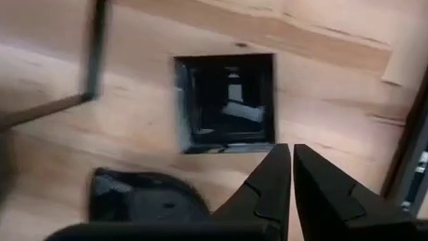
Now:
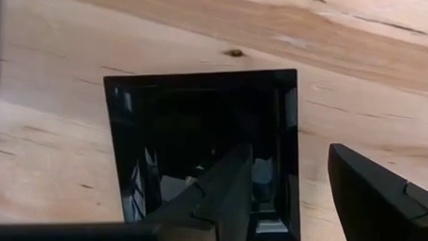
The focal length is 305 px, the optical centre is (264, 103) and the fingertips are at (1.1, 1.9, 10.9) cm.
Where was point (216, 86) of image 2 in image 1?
[230, 63]
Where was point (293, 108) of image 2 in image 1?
[274, 76]
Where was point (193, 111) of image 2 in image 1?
[217, 78]
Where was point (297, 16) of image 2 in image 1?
[275, 24]
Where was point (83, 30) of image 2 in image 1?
[155, 31]
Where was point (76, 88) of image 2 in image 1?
[149, 65]
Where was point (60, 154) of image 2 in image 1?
[136, 104]
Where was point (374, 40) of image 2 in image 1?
[320, 37]
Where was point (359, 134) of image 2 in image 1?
[311, 92]
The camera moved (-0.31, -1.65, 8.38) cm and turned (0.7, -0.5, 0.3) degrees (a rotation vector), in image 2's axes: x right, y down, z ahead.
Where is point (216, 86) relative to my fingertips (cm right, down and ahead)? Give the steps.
Same point in image 1: (230, 63)
Lens distortion: small
Without the rotation = (230, 63) rotated by (-0.7, 0.5, -0.3) degrees = (233, 67)
Shift in y = 67 − 86 = -19 px
Pixels from centre = 67 − 103 = -36 px
Depth = (focal length × move down − pixels from centre × move ahead) ÷ shift = (305 × (-1.65) − (-36) × 8.38) ÷ (-19) = (-503.25 − (-301.68)) ÷ (-19) = -201.57 ÷ (-19) = 10.6 cm
Right of the camera = (x − centre x) × depth ÷ focal length = (216 − 264) × 10.6 ÷ 305 = -1.7 cm
Down from the camera = (y − centre y) × depth ÷ focal length = (86 − 103) × 10.6 ÷ 305 = -0.6 cm
From the fingertips = (right, down, depth) − fingertips = (-1.7, -0.6, 10.6) − (1.1, 1.9, 10.9) = (-2.8, -2.5, -0.3) cm
Is that point where the fingertips would close? no
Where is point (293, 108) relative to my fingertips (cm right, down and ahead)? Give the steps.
Same point in image 1: (274, 76)
Lens distortion: small
Without the rotation = (274, 76) rotated by (-0.7, 0.5, -0.3) degrees = (277, 80)
Shift in y = 80 − 108 = -28 px
Pixels from centre = 80 − 103 = -23 px
Depth = (focal length × move down − pixels from centre × move ahead) ÷ shift = (305 × (-1.65) − (-23) × 8.38) ÷ (-28) = (-503.25 − (-192.74)) ÷ (-28) = -310.51 ÷ (-28) = 11.1 cm
Right of the camera = (x − centre x) × depth ÷ focal length = (293 − 264) × 11.1 ÷ 305 = 1.1 cm
Down from the camera = (y − centre y) × depth ÷ focal length = (108 − 103) × 11.1 ÷ 305 = 0.2 cm
From the fingertips = (right, down, depth) − fingertips = (1.1, 0.2, 11.1) − (1.1, 1.9, 10.9) = (0.0, -1.7, 0.2) cm
Is that point where the fingertips would close? maybe
